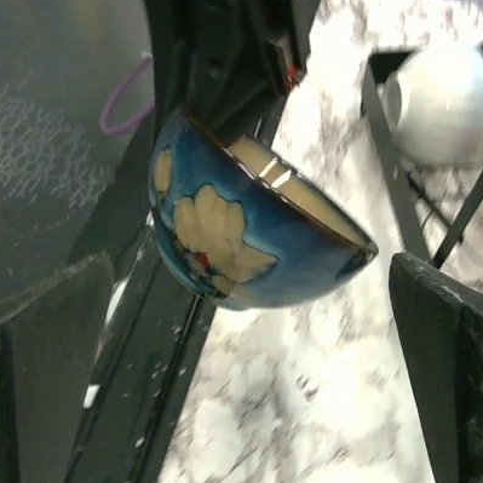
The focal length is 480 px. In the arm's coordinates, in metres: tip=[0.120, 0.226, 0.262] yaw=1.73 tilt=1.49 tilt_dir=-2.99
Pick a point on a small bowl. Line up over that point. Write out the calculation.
Small bowl: at (251, 236)
Spot straight below the gripper: (249, 426)
Offset right in the image ≈ 0.000 m
Offset up in the image ≈ 0.026 m
Image right, in the arm's axes = (cos(yaw), sin(yaw)) = (cos(1.73), sin(1.73)) = (-0.159, 0.987)
Image up, in the arm's axes = (-sin(yaw), cos(yaw)) = (-0.987, -0.159)
Move = offset right × image right + offset up × image up = 0.000 × (-0.159, 0.987) + 0.026 × (-0.987, -0.159) = (-0.026, -0.004) m
New position = tip + move = (0.120, 0.226) + (-0.026, -0.004) = (0.094, 0.222) m
Length of the move = √((-0.026)² + (-0.004)²) = 0.026 m
Lined up before the move (within 0.02 m)? 0.026 ≥ 0.02, so no
